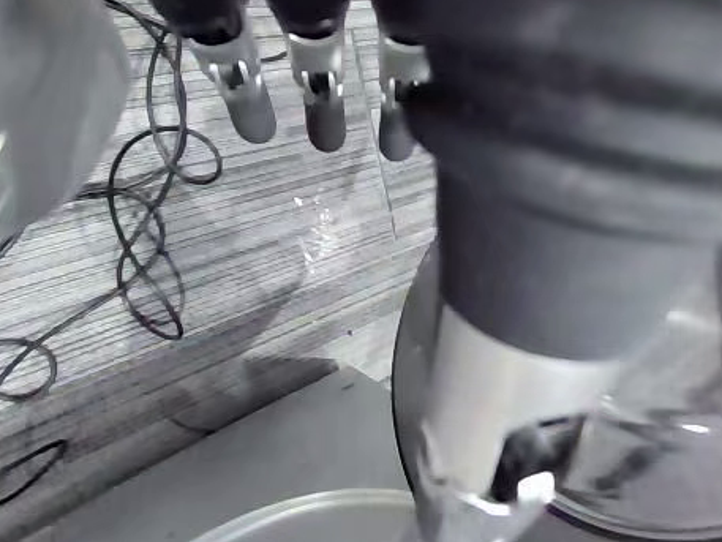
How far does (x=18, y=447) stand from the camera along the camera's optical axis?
523 millimetres

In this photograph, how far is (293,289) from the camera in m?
0.659

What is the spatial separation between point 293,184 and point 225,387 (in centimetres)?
28.0

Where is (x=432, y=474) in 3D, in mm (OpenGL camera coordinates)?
(18, -52, -124)

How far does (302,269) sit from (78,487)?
35.3 cm

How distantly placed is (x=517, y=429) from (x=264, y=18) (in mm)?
641

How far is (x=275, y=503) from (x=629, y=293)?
0.468 m

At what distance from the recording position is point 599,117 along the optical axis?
59 mm

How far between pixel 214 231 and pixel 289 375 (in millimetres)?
221

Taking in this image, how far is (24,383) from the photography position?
20.46 inches

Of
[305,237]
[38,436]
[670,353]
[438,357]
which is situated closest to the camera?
[438,357]

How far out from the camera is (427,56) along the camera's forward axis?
0.213 ft

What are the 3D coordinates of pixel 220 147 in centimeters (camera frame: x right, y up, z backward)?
(-17.5, 15.5, -59.5)

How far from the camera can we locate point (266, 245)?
24.97 inches

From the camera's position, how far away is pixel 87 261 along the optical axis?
537mm

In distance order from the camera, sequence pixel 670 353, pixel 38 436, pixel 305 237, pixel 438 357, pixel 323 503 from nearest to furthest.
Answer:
pixel 438 357 < pixel 670 353 < pixel 323 503 < pixel 38 436 < pixel 305 237

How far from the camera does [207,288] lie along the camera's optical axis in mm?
603

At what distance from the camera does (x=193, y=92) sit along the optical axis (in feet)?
1.884

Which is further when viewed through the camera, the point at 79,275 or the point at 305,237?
the point at 305,237

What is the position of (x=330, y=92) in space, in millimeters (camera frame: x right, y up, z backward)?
(-12, 70, -183)

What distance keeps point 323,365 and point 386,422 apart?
0.167 meters

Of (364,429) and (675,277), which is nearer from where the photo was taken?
(675,277)

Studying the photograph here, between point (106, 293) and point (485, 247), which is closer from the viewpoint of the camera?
point (485, 247)
